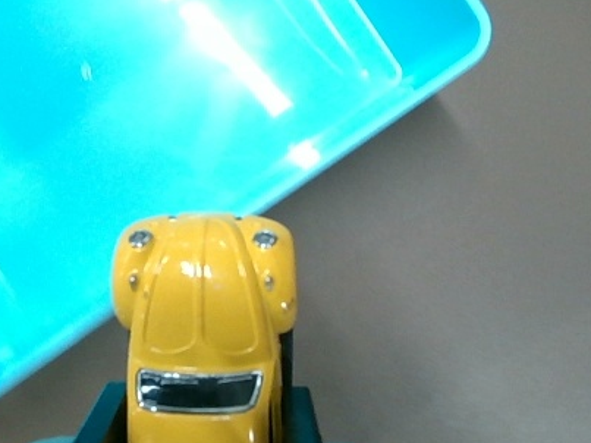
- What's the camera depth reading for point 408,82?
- 315 mm
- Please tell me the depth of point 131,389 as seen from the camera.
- 133 mm
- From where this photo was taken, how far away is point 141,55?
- 319 mm
